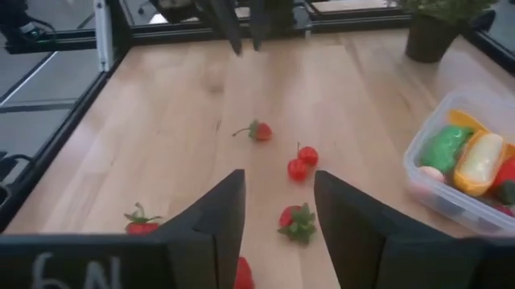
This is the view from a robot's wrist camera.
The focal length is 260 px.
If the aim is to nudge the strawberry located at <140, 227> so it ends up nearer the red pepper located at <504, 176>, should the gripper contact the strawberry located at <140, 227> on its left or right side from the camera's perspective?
left
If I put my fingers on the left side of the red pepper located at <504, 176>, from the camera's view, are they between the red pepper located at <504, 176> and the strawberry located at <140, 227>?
yes
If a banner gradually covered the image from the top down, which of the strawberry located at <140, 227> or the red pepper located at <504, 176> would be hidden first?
the red pepper
